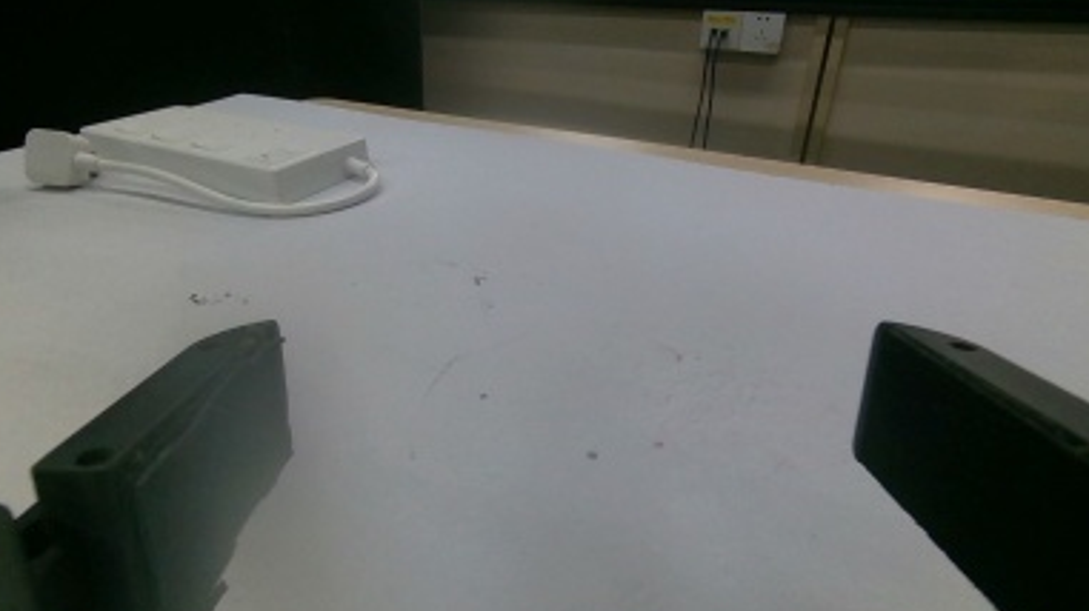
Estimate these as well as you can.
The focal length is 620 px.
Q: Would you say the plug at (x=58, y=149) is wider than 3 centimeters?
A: Yes.
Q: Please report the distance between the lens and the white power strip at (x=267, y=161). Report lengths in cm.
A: 38.3 centimeters.
